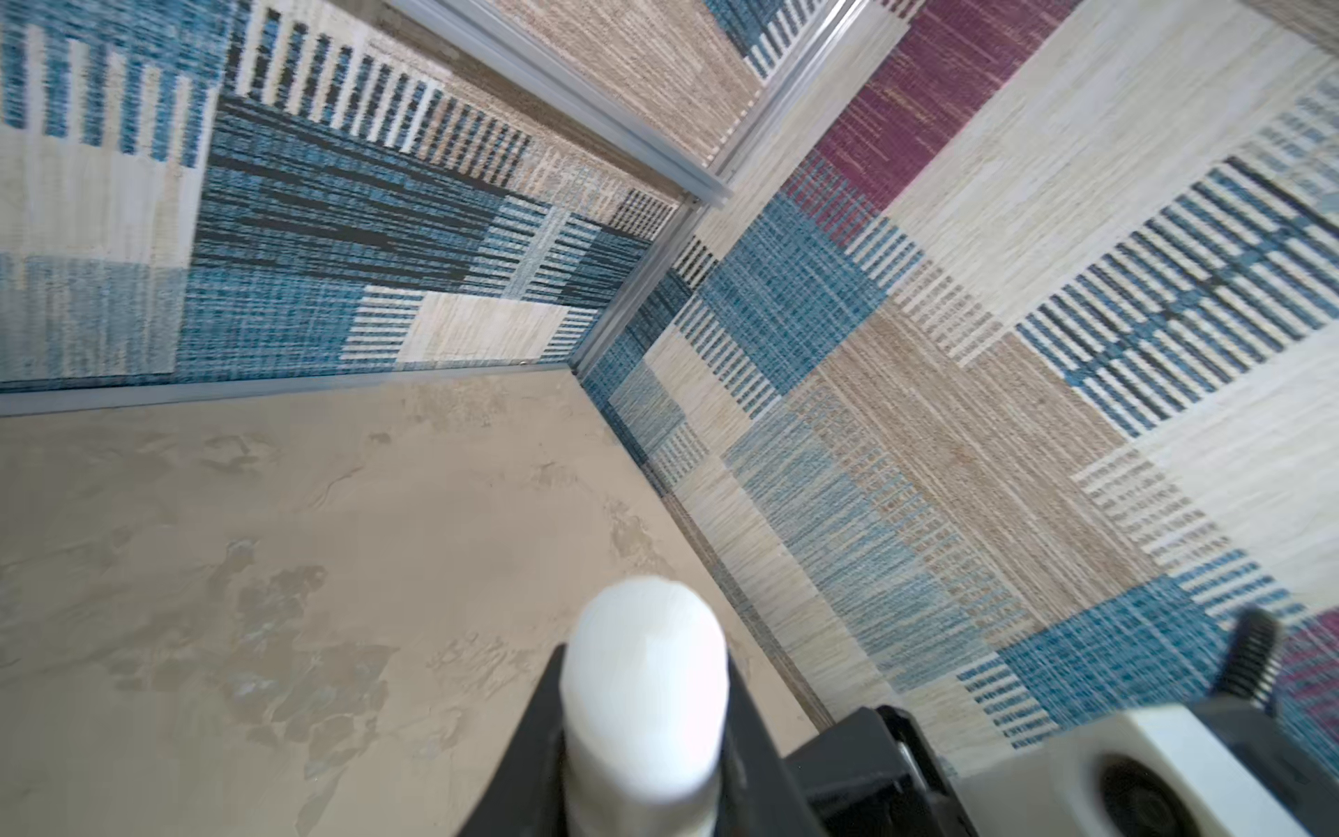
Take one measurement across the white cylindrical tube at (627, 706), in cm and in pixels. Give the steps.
True span: about 2.2 cm
Opposite edges: (563, 706), (725, 706)
Apparent span = 725 - 563 = 162 px
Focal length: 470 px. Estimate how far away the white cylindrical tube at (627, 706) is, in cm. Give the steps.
Depth = focal length * true span / apparent span = 470 * 2.2 / 162 = 6.4 cm
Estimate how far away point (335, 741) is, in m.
0.338
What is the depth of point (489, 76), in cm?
42.0
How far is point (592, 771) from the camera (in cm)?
6.0
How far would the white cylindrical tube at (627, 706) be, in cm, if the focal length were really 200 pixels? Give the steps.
Depth = focal length * true span / apparent span = 200 * 2.2 / 162 = 2.7 cm
